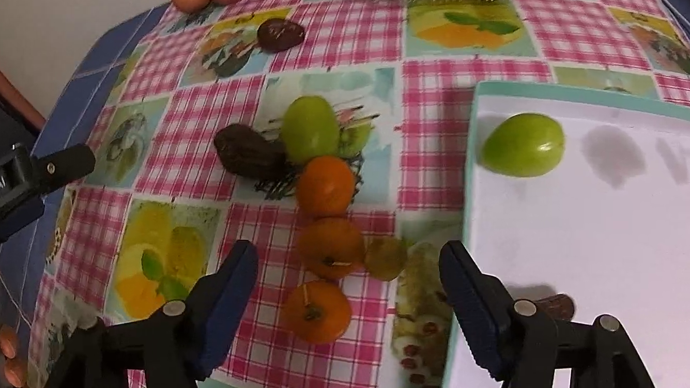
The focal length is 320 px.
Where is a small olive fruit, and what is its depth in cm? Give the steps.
Position in the image: (385, 258)
Endpoints: (364, 256), (406, 260)
Apparent size = √((406 - 364)² + (260 - 256)²) = 42 px
Physical size ≈ 2.2 cm
Distance from the camera = focal length · physical size / apparent size = 320 · 2.2 / 42 = 16.8 cm
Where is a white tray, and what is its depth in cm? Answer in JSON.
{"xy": [471, 169], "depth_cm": 16.5}
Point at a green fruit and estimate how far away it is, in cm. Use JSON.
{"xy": [309, 127], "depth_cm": 19.7}
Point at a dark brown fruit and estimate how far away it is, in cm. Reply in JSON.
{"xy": [249, 151], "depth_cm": 21.1}
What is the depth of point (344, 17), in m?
0.292
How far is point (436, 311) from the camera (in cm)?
15.7
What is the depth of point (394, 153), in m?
0.212
